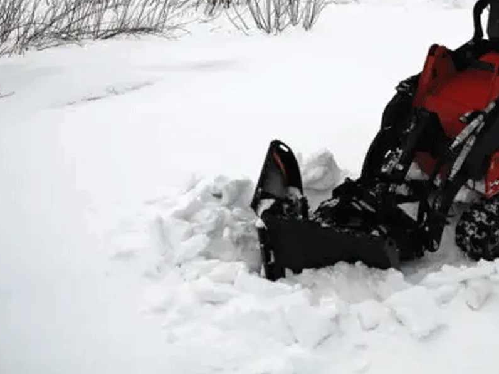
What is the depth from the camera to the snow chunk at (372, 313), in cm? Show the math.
Opposite edges: (359, 324), (386, 308)
True size across the view ≈ 12.3 cm
Size in pixels = √((386 - 359)² + (324 - 308)²) = 31 px
Focal length ≈ 610 px
Depth = focal length × true size / size in pixels = 610 × 12.3 / 31 = 242.0 cm
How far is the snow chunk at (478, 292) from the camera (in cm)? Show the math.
Opposite edges: (478, 278), (478, 309)
True size across the view ≈ 12.6 cm
Size in pixels = 309 - 278 = 31 px
Depth = focal length × true size / size in pixels = 610 × 12.6 / 31 = 247.9 cm
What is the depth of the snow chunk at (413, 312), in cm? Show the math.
Opposite edges: (396, 292), (429, 335)
True size across the view ≈ 21.5 cm
Size in pixels = √((429 - 396)² + (335 - 292)²) = 54 px
Depth = focal length × true size / size in pixels = 610 × 21.5 / 54 = 242.9 cm
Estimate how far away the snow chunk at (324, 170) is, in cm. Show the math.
Opposite edges: (321, 149), (321, 191)
True size across the view ≈ 24.6 cm
Size in pixels = 191 - 149 = 42 px
Depth = focal length × true size / size in pixels = 610 × 24.6 / 42 = 357.3 cm
